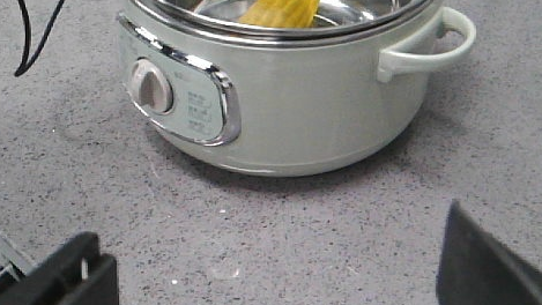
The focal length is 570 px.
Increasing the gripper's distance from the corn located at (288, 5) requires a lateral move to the left.
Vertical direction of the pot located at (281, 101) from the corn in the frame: down
